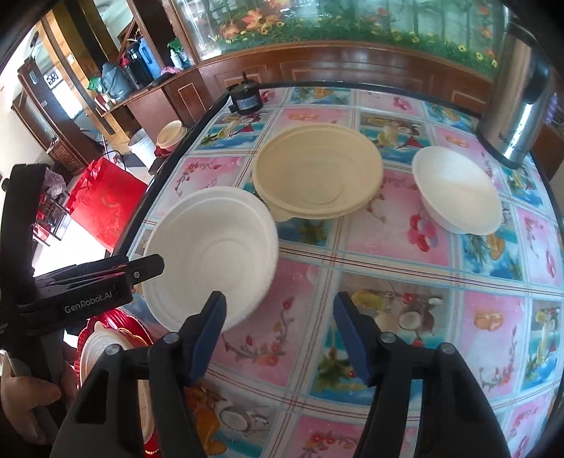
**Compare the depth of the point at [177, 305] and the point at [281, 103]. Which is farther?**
The point at [281, 103].

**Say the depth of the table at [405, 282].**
18.7 centimeters.

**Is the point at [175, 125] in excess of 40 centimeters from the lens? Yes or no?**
Yes.

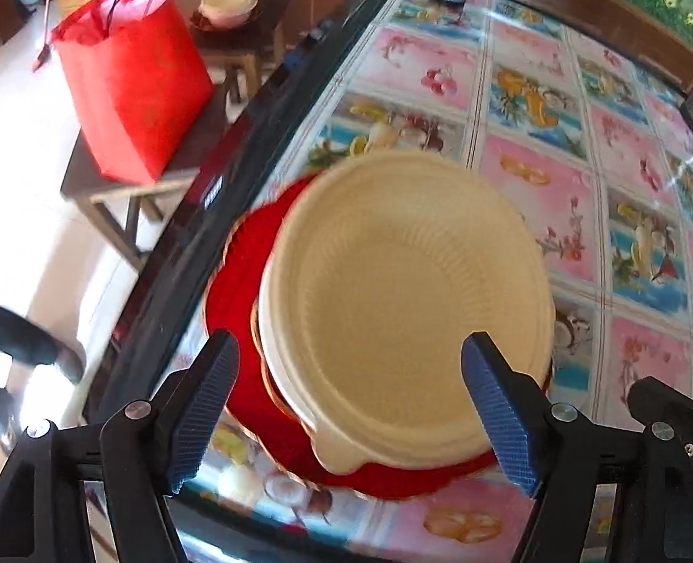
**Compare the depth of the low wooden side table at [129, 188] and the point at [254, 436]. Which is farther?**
The low wooden side table at [129, 188].

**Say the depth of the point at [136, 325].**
22.7 centimeters.

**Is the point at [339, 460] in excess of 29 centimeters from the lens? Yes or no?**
No.

